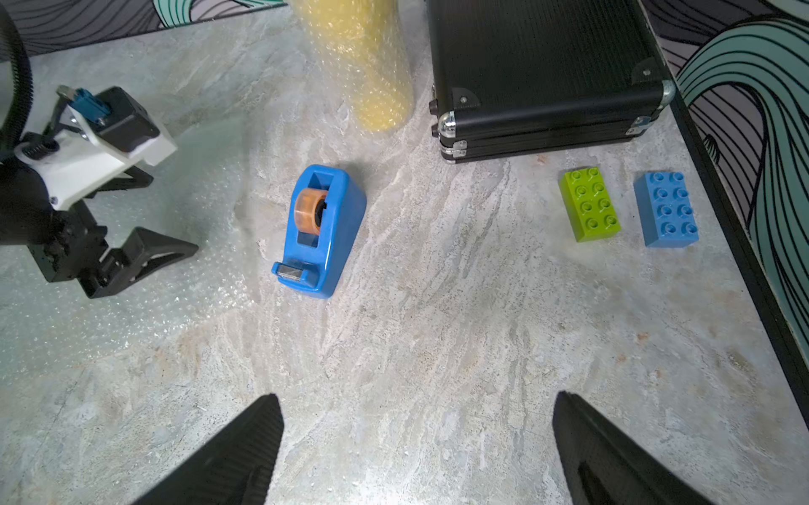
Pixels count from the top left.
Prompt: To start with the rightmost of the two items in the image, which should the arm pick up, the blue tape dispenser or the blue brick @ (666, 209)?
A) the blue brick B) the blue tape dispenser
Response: A)

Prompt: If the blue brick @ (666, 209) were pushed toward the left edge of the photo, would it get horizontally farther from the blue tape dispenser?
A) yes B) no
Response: B)

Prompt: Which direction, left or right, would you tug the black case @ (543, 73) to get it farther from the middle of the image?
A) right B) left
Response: A)

